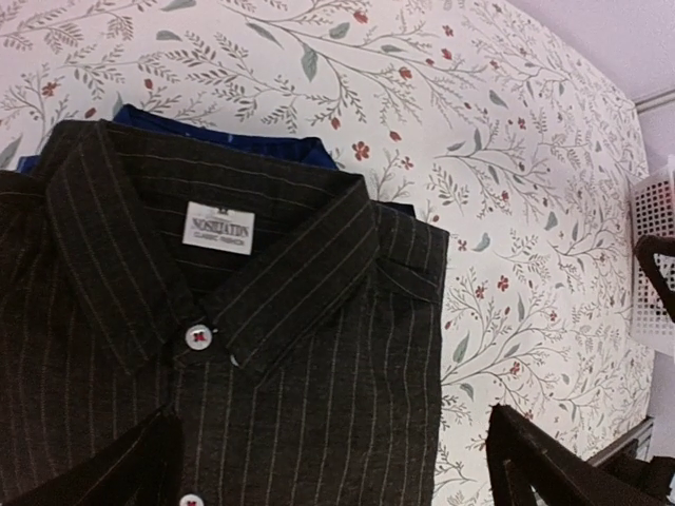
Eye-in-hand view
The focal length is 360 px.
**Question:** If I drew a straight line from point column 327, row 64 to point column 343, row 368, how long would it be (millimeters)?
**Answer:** 252

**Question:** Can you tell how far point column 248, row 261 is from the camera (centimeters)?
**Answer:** 16.2

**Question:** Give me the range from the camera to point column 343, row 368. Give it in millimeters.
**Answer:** 165

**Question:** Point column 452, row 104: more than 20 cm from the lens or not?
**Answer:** yes

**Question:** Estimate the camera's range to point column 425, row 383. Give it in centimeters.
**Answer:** 18.4

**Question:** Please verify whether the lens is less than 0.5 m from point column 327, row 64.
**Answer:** yes

